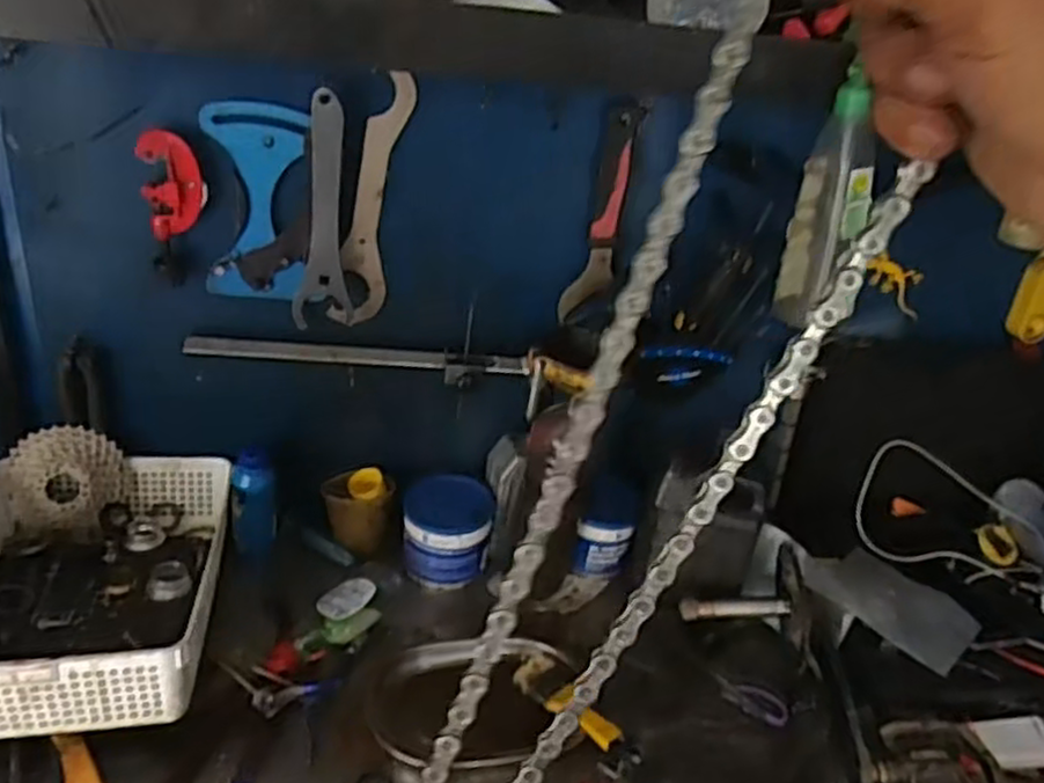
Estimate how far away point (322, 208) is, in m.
0.830
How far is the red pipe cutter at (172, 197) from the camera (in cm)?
81.3
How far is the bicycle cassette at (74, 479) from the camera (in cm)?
90.8
